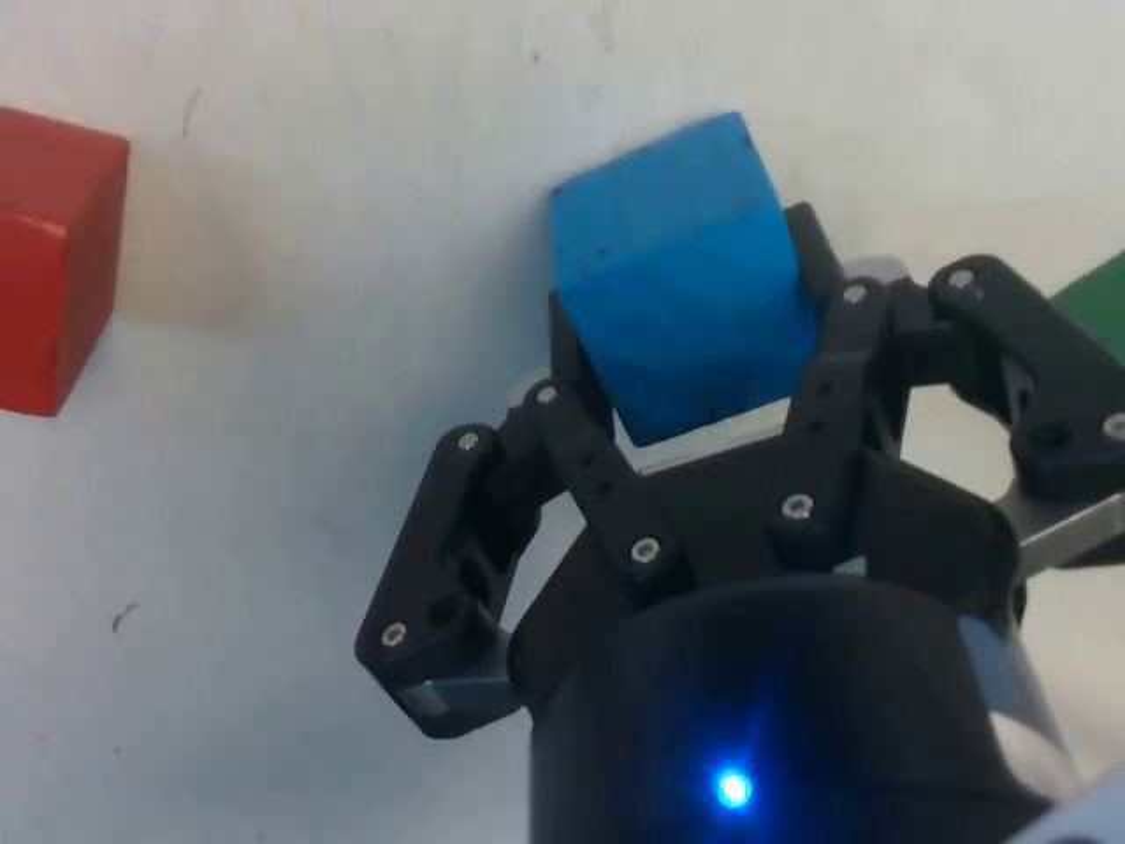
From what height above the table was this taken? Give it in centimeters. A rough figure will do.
25 centimetres.

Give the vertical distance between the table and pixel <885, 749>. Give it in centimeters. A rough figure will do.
19 centimetres.

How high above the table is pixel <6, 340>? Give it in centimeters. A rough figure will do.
5 centimetres.

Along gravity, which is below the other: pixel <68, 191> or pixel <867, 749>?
Pixel <68, 191>.

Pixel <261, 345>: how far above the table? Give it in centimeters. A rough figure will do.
0 centimetres.

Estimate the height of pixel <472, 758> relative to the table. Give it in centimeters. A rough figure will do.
0 centimetres.

